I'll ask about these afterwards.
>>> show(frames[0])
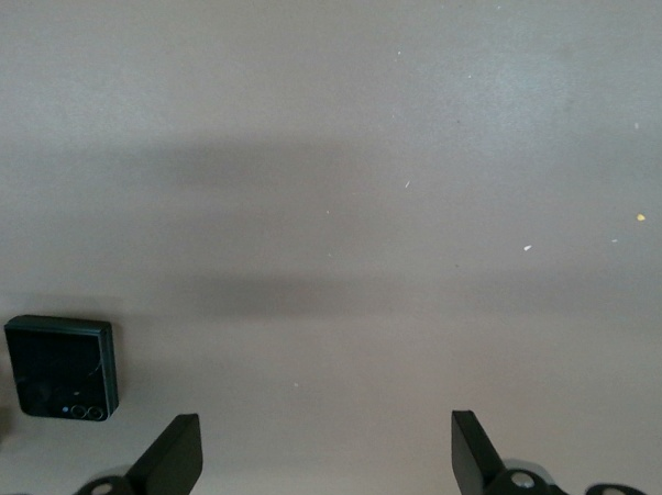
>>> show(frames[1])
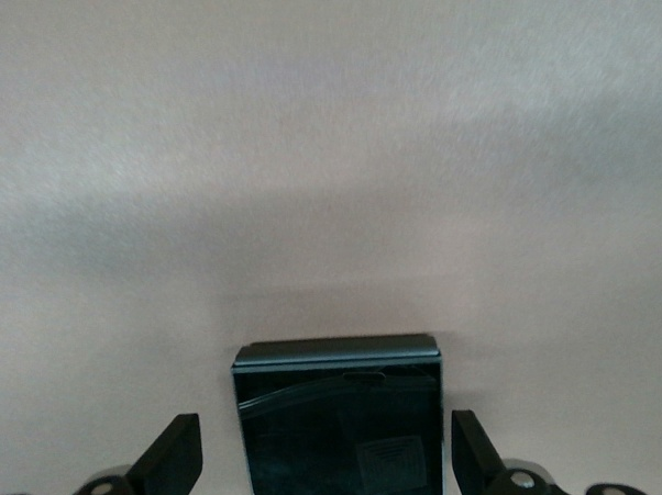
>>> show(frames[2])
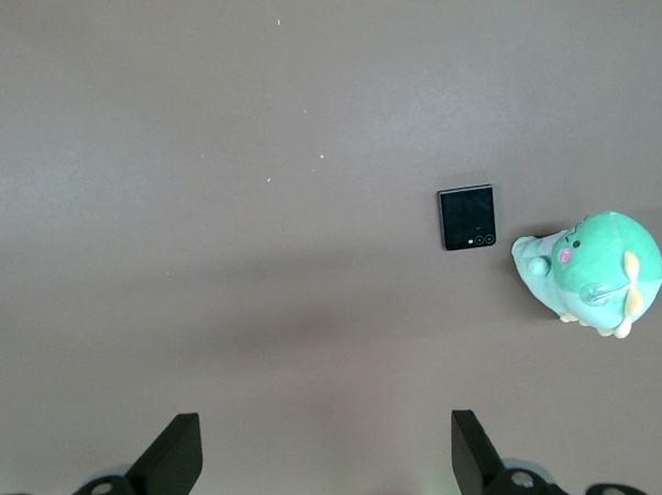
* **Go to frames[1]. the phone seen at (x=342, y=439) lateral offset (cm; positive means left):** -0.6
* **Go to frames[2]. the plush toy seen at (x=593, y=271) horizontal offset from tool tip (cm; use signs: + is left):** -25.3
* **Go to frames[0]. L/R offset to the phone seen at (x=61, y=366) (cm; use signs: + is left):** +21.3
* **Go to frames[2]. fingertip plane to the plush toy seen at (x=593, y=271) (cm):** 26.3
